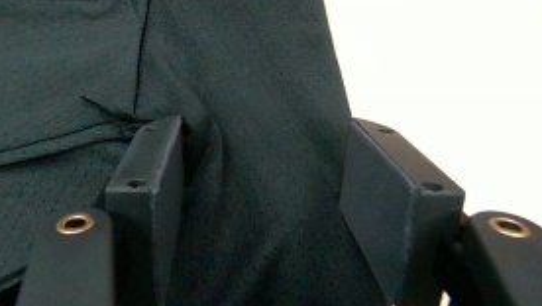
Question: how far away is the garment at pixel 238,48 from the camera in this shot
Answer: About 12.5 cm.

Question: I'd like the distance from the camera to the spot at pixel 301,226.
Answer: About 9.6 cm.

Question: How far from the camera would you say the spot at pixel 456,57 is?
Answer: About 14.4 cm.

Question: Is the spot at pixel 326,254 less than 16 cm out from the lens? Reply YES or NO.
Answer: YES.

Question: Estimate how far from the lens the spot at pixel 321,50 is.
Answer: About 12.7 cm.

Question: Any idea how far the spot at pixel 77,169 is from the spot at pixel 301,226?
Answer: About 5.2 cm.

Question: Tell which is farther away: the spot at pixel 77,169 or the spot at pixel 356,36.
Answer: The spot at pixel 356,36.

